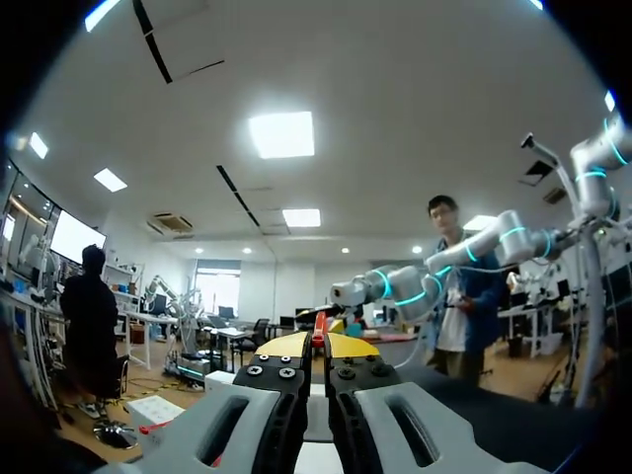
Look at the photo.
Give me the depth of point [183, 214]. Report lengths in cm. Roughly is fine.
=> 320 centimetres.
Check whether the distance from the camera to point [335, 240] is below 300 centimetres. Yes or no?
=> No.
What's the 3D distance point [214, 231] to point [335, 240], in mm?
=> 2526 millimetres.
